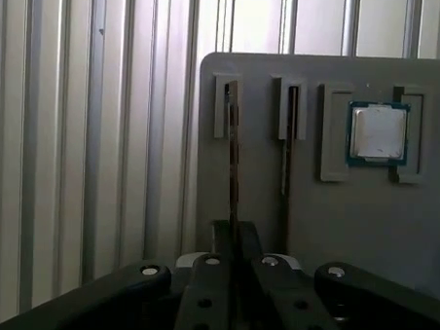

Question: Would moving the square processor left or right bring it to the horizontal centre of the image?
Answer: Left

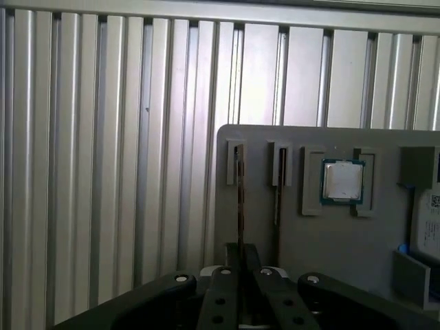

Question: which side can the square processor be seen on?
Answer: Right

